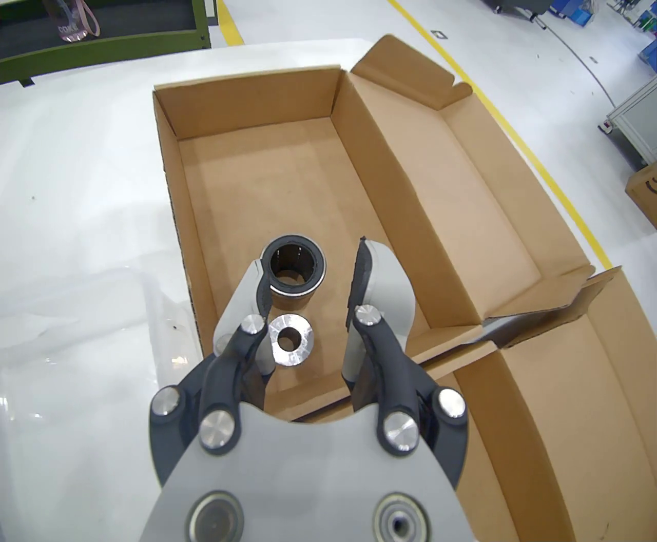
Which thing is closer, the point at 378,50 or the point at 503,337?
the point at 503,337

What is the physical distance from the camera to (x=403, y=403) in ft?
0.203

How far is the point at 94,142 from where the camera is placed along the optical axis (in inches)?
10.90

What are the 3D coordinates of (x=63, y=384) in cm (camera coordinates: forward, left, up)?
(19.5, 22.3, -10.9)

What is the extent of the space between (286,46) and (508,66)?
2.160m

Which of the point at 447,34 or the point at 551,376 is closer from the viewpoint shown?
the point at 551,376

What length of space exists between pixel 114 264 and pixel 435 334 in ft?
1.040

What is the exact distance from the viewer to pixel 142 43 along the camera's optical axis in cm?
55.6

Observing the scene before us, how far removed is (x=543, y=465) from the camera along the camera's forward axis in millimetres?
169

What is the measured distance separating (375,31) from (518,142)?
43.93 inches

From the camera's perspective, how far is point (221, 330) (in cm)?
9.2

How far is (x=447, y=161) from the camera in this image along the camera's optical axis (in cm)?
30.4

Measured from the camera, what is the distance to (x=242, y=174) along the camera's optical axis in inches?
11.24

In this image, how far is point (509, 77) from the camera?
1564 millimetres

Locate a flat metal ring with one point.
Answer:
(291,341)

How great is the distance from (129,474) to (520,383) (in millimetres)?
323

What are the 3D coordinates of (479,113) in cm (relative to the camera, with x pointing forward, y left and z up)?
(36.0, -24.4, 22.4)

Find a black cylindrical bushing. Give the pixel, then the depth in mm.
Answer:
[293, 264], 224 mm

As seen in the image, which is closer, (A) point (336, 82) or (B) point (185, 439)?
(B) point (185, 439)
